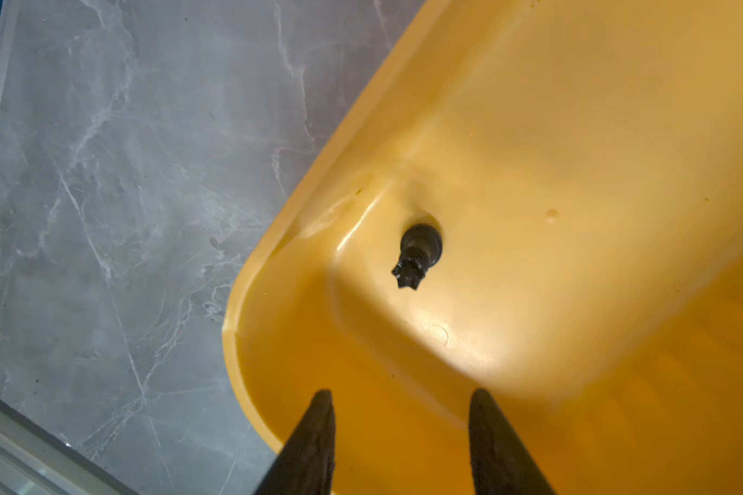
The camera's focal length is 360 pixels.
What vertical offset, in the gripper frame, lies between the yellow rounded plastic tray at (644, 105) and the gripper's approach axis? 0.055 m up
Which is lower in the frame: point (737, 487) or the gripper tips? point (737, 487)
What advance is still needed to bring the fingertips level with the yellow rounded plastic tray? 0.085 m
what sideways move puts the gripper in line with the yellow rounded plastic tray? 0.099 m right
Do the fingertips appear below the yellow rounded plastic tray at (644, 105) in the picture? yes
